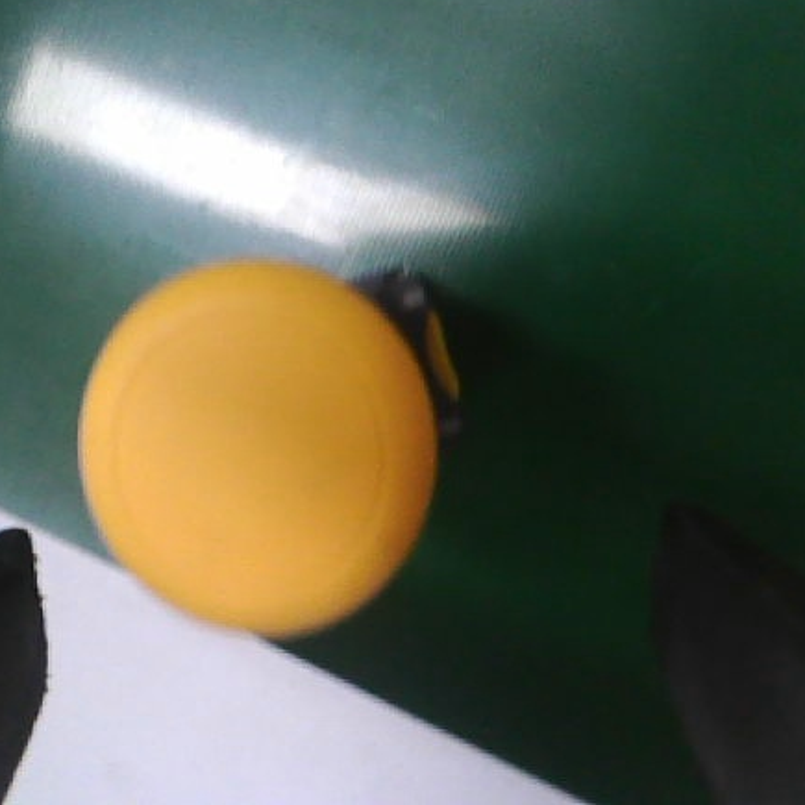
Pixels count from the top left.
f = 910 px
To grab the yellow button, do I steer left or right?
left
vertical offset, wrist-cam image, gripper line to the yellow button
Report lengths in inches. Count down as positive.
-1.0
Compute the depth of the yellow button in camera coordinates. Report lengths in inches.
3.9
